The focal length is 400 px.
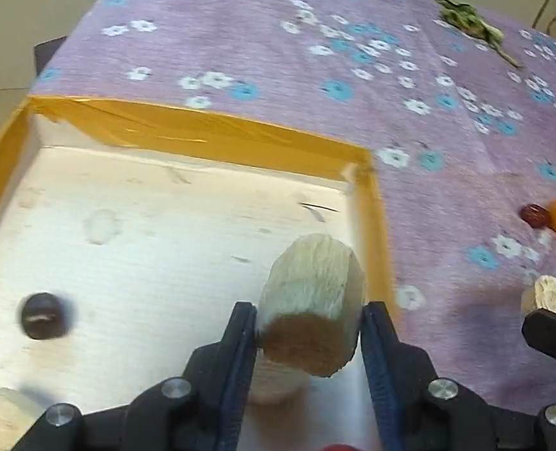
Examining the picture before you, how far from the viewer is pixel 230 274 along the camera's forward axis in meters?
0.22

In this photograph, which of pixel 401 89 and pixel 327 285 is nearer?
pixel 327 285

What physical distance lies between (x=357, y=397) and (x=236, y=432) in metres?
0.13

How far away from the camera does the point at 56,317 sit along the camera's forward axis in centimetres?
16.9

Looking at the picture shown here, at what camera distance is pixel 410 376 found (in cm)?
8.2

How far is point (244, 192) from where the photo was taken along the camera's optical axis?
0.820 ft

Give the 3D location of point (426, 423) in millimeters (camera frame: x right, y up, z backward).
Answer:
(30, -42, -71)

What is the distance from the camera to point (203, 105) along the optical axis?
0.981ft

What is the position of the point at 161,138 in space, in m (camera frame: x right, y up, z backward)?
(-0.075, 0.054, -0.239)

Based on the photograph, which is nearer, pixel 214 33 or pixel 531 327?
pixel 531 327

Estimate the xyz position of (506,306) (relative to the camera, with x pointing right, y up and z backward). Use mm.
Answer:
(155, -57, -234)

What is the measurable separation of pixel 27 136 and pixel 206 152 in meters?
0.12

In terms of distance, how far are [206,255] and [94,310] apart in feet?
0.23

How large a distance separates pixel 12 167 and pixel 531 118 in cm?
50.4

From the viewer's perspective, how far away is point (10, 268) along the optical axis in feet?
0.61

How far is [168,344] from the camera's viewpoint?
188 millimetres

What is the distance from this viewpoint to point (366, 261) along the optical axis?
220mm

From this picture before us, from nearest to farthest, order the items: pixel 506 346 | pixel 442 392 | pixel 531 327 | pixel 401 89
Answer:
pixel 442 392 → pixel 531 327 → pixel 506 346 → pixel 401 89

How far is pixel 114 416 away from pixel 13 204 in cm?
19.4

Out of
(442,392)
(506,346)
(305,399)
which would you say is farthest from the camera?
(506,346)

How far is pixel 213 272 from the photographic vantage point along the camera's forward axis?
0.710 feet

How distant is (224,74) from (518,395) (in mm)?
335

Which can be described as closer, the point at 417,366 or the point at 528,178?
the point at 417,366
